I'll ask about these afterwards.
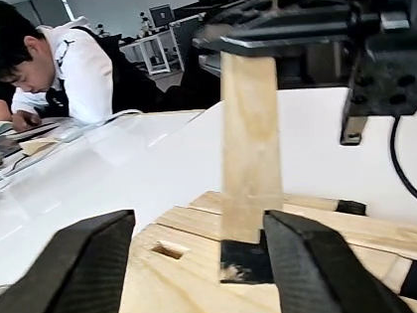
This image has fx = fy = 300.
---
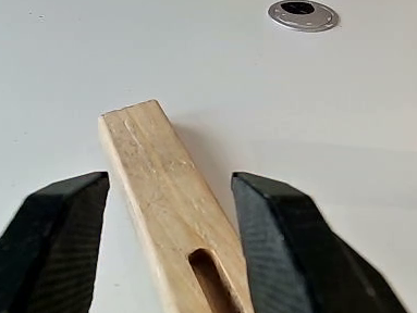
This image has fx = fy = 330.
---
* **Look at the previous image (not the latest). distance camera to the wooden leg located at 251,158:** 6 inches
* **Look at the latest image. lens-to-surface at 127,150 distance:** 6 inches
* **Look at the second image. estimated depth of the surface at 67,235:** 3 inches
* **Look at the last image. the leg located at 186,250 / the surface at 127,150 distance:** 2 inches
